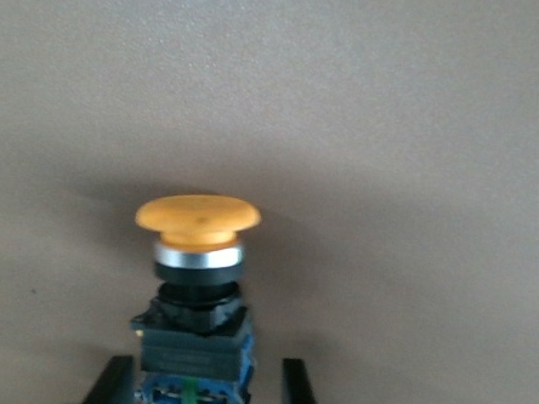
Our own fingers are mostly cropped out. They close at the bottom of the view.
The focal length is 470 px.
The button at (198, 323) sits 0.03 m from the gripper's fingertips.
